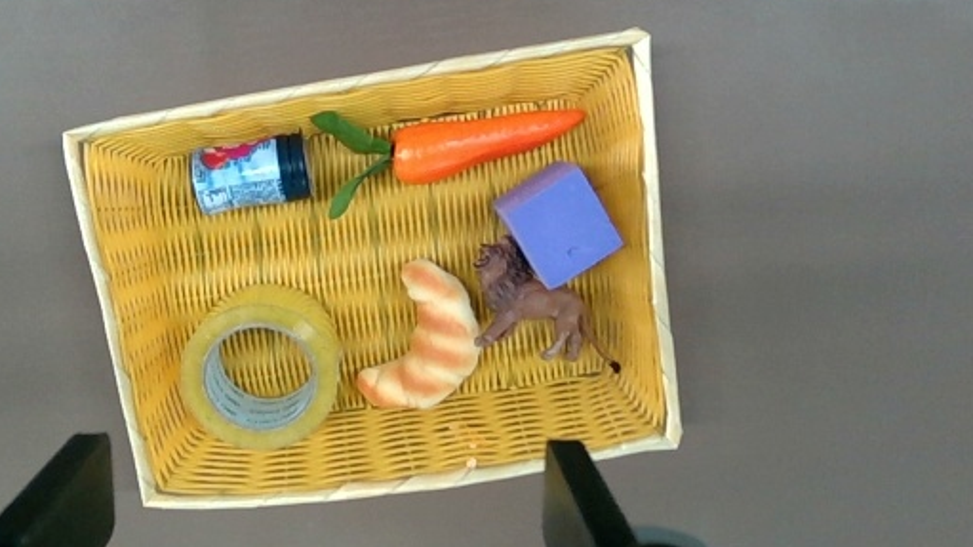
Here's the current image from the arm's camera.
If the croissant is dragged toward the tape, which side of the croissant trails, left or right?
right
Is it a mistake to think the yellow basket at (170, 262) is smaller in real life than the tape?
yes
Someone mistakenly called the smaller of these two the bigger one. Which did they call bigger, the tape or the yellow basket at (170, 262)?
the tape
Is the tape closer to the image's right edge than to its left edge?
no
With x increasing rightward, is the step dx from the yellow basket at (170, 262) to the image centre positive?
yes
